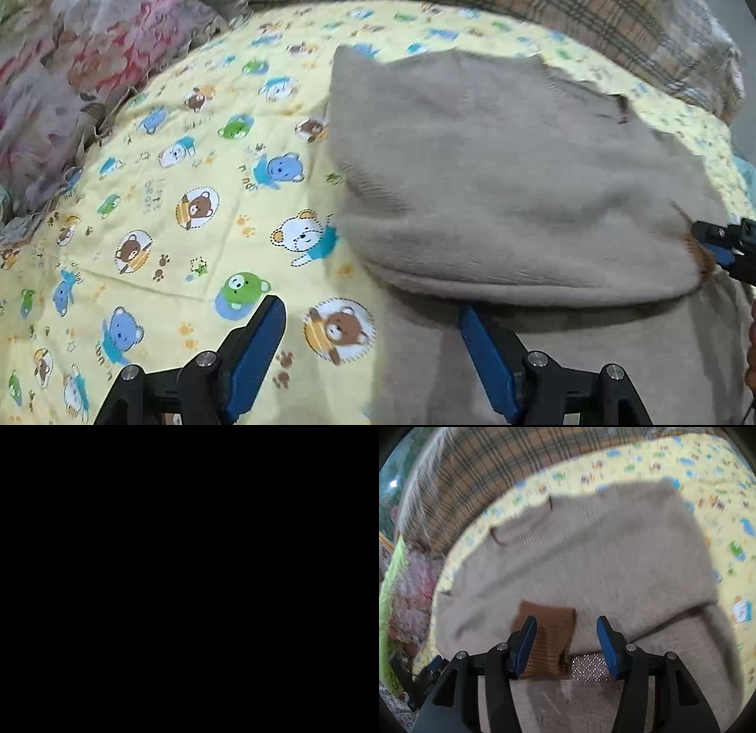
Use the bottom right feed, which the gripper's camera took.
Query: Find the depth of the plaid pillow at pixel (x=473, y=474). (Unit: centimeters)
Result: About 24.0 cm.
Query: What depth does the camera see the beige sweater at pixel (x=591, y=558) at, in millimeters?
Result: About 152 mm from the camera.
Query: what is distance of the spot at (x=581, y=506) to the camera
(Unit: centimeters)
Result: 19.5 cm or so.
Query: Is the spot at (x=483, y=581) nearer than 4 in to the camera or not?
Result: No.
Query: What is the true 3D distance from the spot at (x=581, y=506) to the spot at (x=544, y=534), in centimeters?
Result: Straight line: 7.1 cm.
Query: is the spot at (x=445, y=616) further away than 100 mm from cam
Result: Yes.
